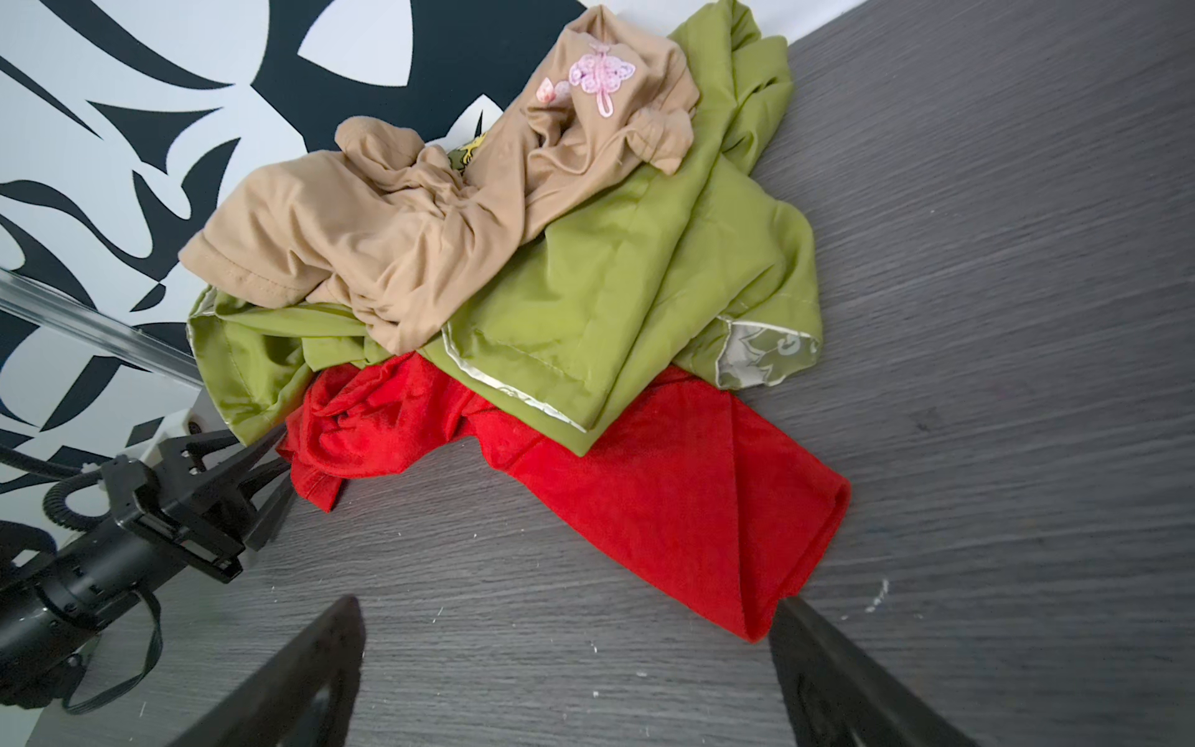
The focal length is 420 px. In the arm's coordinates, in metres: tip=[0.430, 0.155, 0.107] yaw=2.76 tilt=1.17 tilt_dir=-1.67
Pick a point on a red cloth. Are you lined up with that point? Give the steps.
Red cloth: pixel (699, 496)
Where the gripper would land if it went straight down: (702, 643)
Gap right in the picture ≈ 0.012 m
Gap up in the picture ≈ 0.047 m
Picture right, in the arm's axes = (cos(yaw), sin(yaw)) = (cos(2.76), sin(2.76)) = (-0.928, 0.372)
Picture up, in the arm's axes = (-sin(yaw), cos(yaw)) = (-0.372, -0.928)
Move = gap right × picture right + gap up × picture up = 0.012 × (-0.928, 0.372) + 0.047 × (-0.372, -0.928) = (-0.029, -0.039) m
Target = tip + move = (0.430, 0.155) + (-0.029, -0.039) = (0.401, 0.116) m
Length of the move = √((-0.029)² + (-0.039)²) = 0.049 m
Lined up (within 0.02 m)? 0.049 ≥ 0.02, so no
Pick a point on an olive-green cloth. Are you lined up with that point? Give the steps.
Olive-green cloth: pixel (674, 271)
Where the gripper would land if it went straight down: (702, 643)
Gap right in the picture ≈ 0.027 m, after correcting for the viewing angle (in raw pixels, the point is left of the landing spot)
Gap up in the picture ≈ 0.134 m
Picture right, in the arm's axes = (cos(yaw), sin(yaw)) = (cos(2.76), sin(2.76)) = (-0.928, 0.372)
Picture up, in the arm's axes = (-sin(yaw), cos(yaw)) = (-0.372, -0.928)
Move = gap right × picture right + gap up × picture up = 0.027 × (-0.928, 0.372) + 0.134 × (-0.372, -0.928) = (-0.075, -0.114) m
Target = tip + move = (0.430, 0.155) + (-0.075, -0.114) = (0.355, 0.041) m
Length of the move = √((-0.075)² + (-0.114)²) = 0.136 m
Lined up (within 0.02 m)? 0.136 ≥ 0.02, so no
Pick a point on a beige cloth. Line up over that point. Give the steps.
Beige cloth: pixel (363, 226)
Where the gripper would land if it went straight down: (702, 643)
Gap right in the picture ≈ -0.124 m
Gap up in the picture ≈ 0.194 m
Picture right, in the arm's axes = (cos(yaw), sin(yaw)) = (cos(2.76), sin(2.76)) = (-0.928, 0.372)
Picture up, in the arm's axes = (-sin(yaw), cos(yaw)) = (-0.372, -0.928)
Move = gap right × picture right + gap up × picture up = -0.124 × (-0.928, 0.372) + 0.194 × (-0.372, -0.928) = (0.043, -0.226) m
Target = tip + move = (0.430, 0.155) + (0.043, -0.226) = (0.473, -0.071) m
Length of the move = √(0.043² + (-0.226)²) = 0.230 m
Lined up before the move (within 0.02 m)? 0.230 ≥ 0.02, so no
